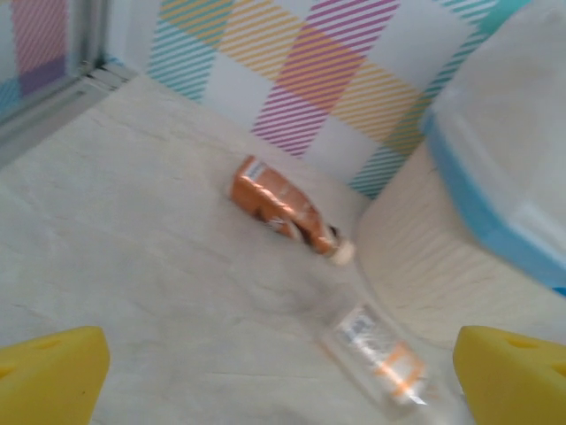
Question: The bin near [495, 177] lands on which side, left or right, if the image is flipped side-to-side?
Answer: Left

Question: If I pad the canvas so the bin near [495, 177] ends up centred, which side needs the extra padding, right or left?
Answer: Right

